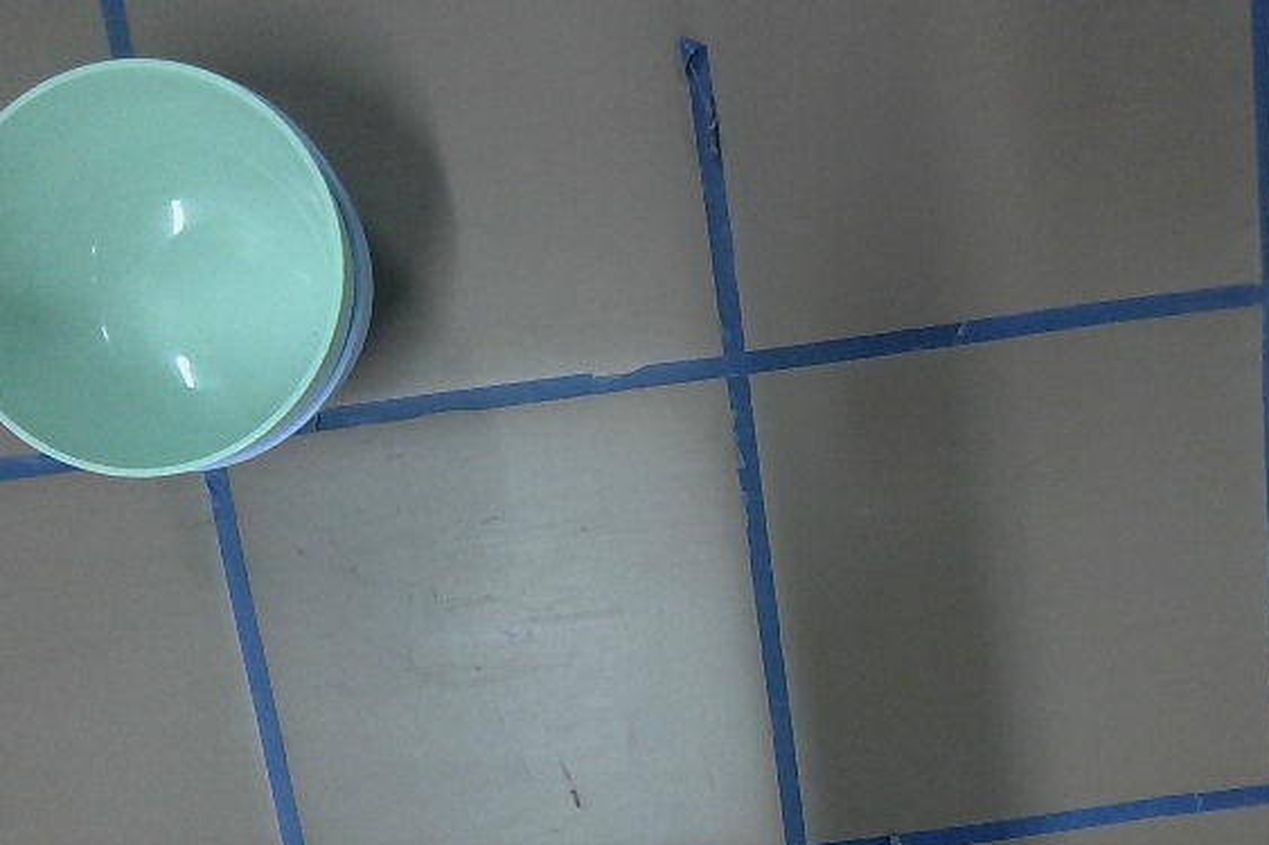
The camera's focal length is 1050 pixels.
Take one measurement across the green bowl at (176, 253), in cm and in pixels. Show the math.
Real span ≈ 14.7 cm
Edges: (175, 64), (175, 472)
Span in pixels = 472 - 64 = 408 px
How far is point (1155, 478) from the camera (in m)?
0.479
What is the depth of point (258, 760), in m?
0.498
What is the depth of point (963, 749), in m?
0.501
